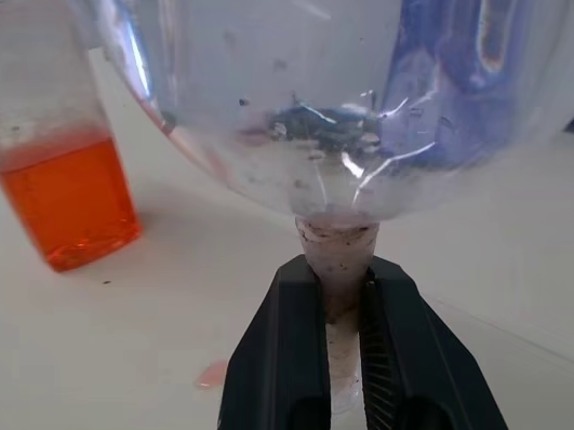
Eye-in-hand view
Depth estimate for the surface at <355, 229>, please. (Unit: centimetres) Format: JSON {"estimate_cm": 7.5}
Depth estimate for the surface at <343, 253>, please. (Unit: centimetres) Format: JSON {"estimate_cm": 7.7}
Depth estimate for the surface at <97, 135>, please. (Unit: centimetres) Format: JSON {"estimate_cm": 22.3}
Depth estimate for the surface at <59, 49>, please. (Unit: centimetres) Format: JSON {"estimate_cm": 19.6}
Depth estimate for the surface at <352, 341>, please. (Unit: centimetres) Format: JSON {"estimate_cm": 9.1}
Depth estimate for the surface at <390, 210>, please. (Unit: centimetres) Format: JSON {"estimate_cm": 7.4}
